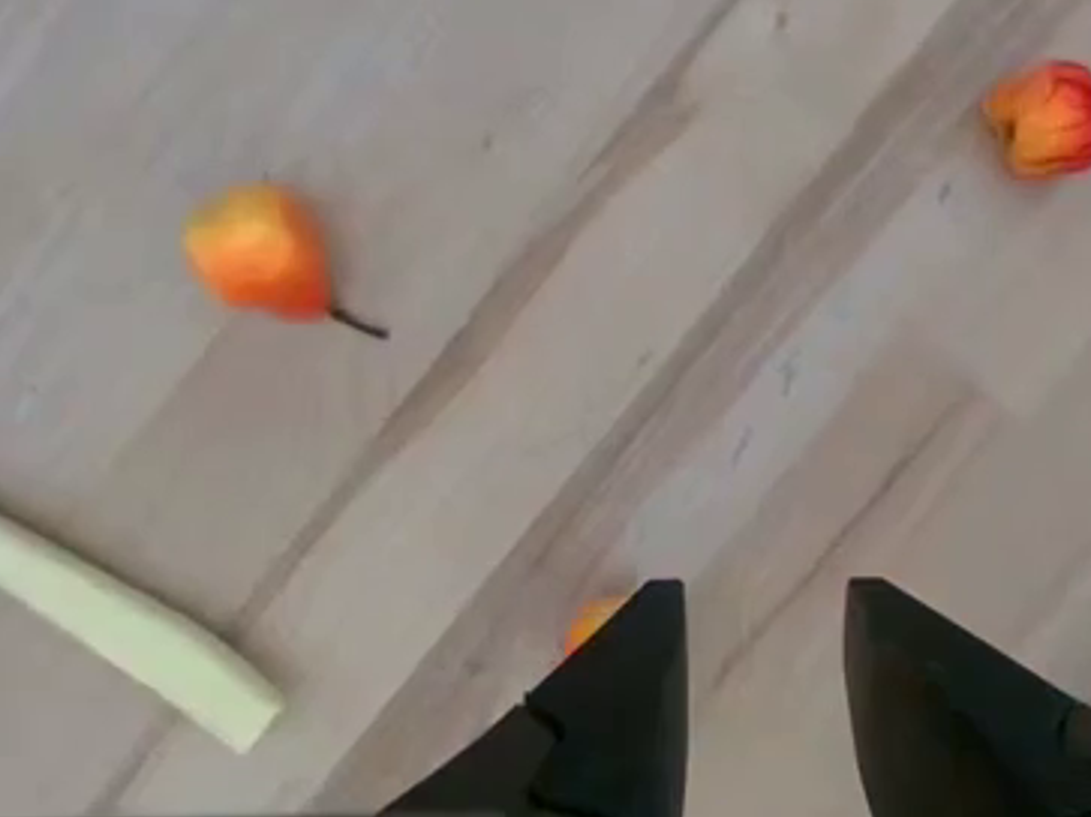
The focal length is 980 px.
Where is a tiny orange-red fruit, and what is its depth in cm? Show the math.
Pixel: (1044, 106)
Edge pixels: (1027, 73), (1076, 169)
Size in the image = √((1076 - 1027)² + (169 - 73)²) = 108 px
True size ≈ 2.8 cm
Depth = focal length · true size / size in the image = 980 · 2.8 / 108 = 25.4 cm
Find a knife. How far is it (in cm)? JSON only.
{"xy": [130, 629], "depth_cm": 24.6}
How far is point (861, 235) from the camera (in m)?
0.263
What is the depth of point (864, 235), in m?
0.263
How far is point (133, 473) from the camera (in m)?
0.247
